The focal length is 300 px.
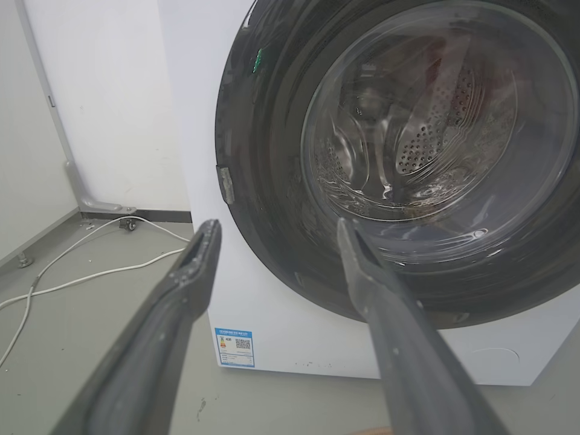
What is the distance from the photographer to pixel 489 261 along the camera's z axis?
1.285 ft

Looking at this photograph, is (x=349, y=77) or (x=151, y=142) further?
(x=151, y=142)

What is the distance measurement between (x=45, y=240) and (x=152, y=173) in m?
0.495

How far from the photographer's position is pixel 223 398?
59.9cm

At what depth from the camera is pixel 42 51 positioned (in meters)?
0.869

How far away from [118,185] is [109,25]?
54.7cm

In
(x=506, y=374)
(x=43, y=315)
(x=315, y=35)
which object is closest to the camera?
(x=315, y=35)

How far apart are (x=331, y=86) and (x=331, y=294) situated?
0.926ft

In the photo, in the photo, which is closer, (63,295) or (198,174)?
(198,174)

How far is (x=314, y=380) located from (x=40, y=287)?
86.7 cm

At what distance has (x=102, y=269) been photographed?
955 millimetres

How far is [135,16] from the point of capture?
796 millimetres

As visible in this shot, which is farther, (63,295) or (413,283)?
(63,295)

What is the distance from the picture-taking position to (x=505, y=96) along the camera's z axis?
1.134 feet

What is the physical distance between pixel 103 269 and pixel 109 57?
0.666 metres

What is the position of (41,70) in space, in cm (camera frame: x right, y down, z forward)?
(-79.1, -46.9, 89.2)

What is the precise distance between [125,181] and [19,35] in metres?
0.527

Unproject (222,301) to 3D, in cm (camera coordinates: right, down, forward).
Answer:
(-11.6, 14.4, 51.6)

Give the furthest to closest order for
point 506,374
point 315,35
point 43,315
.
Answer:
point 43,315 → point 506,374 → point 315,35

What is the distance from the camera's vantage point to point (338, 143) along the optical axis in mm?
417

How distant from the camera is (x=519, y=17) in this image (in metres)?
0.263

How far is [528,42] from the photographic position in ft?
0.924

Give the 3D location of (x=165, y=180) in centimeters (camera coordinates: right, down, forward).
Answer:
(-46.1, -13.8, 108.9)
